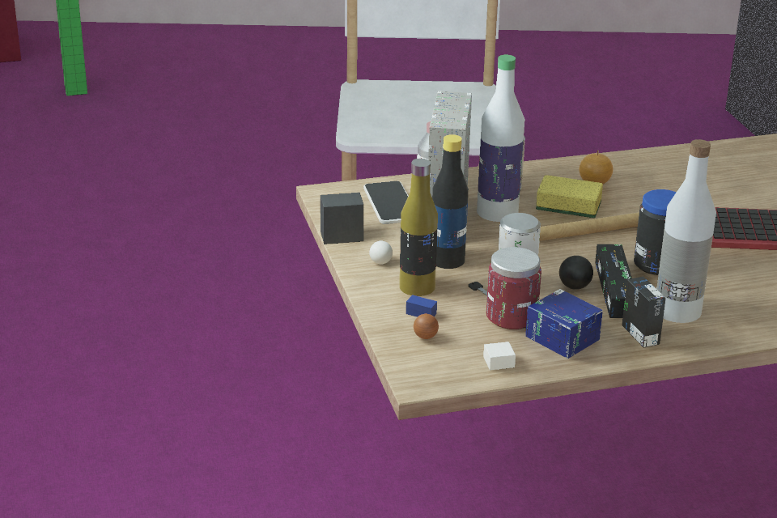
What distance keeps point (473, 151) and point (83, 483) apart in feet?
4.19

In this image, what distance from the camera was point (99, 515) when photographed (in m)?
3.15

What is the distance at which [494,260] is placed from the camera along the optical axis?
7.511 feet

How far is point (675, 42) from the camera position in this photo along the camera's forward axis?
5.59 m

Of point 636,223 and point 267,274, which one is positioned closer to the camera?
point 636,223

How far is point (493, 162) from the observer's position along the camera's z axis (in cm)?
257.2

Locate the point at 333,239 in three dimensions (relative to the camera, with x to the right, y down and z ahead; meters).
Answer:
(-0.096, -0.033, 2.545)

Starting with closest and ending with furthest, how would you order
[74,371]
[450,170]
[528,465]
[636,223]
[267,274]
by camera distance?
[450,170] → [636,223] → [528,465] → [74,371] → [267,274]

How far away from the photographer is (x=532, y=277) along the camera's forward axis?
2279 millimetres

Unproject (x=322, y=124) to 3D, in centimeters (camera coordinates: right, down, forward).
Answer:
(-22.2, -45.4, 490.1)

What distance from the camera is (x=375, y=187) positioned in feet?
8.92

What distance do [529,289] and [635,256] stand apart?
11.46 inches

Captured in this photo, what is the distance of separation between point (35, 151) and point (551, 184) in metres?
2.48

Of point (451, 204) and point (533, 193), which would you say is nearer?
point (451, 204)

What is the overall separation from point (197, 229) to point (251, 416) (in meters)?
0.94

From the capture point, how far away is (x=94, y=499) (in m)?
3.20

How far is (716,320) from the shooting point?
7.723 ft

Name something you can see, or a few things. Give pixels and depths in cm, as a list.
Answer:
- box (613,277): 239.2 cm
- jar (512,286): 227.4 cm
